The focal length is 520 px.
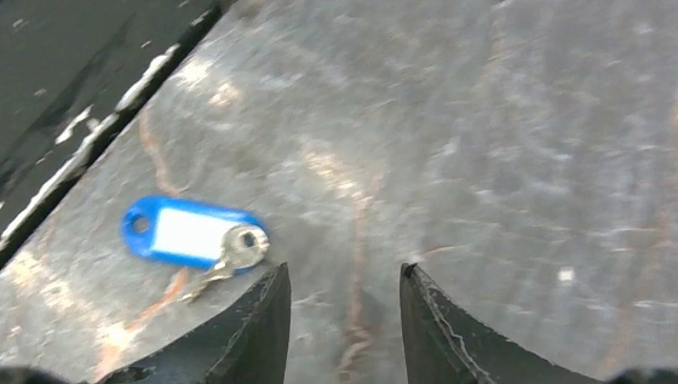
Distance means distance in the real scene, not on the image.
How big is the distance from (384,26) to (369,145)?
0.05m

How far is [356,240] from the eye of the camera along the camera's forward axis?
0.612 feet

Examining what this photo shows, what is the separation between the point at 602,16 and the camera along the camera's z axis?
21.3 cm

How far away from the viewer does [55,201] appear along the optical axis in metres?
0.18

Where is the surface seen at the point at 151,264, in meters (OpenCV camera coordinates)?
(-0.063, 0.025, 0.178)

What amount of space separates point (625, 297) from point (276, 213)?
13.5 cm

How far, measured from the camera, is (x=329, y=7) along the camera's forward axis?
7.87 inches

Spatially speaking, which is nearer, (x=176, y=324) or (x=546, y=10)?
(x=176, y=324)

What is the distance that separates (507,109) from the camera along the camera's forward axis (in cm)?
20.1

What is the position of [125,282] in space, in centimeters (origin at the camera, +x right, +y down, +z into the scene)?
(-7.2, 3.1, 17.5)

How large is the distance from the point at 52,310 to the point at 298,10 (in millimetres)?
135

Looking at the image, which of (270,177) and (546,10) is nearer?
(270,177)

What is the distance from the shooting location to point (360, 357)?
18.0cm

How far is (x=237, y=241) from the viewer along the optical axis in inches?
7.10

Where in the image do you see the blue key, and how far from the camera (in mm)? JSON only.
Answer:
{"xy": [189, 231], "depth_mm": 178}

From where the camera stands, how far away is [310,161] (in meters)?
0.19

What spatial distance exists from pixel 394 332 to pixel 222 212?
0.240 feet
